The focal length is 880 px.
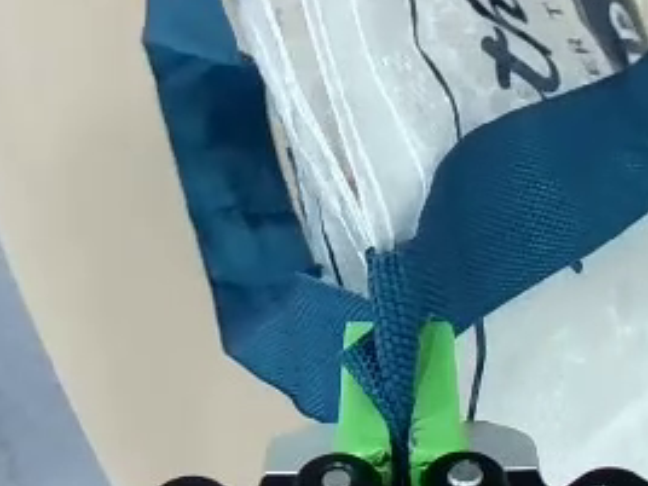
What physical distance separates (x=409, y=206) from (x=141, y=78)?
1.202ft

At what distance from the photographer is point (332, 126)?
0.142 metres

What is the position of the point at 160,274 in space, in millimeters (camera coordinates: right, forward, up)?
(-98, 523, -19)

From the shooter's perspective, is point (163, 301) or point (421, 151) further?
point (163, 301)

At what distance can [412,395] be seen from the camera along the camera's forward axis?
134 mm

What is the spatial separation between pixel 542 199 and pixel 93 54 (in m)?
0.374

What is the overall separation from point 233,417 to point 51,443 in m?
1.503

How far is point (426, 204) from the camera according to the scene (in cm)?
14.4

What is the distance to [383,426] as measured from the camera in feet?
0.425

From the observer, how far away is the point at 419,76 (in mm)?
149

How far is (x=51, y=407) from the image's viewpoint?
185.7 cm

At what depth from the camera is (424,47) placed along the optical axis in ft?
0.495

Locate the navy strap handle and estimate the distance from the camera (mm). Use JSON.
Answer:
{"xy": [567, 177], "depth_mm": 170}

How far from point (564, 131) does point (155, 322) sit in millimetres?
402

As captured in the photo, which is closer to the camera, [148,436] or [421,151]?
[421,151]

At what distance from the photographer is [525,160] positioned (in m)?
0.163

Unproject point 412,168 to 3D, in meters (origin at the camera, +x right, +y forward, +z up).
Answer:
(0.015, 0.144, 0.012)
